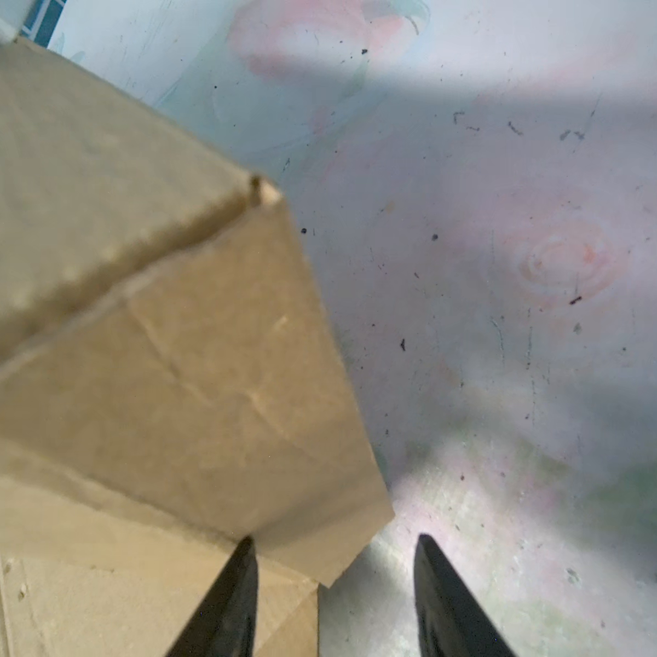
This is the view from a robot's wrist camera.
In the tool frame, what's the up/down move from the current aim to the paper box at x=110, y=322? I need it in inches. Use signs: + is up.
2.8

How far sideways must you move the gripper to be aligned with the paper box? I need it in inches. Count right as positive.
-1.0

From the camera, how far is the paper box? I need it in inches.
1.7

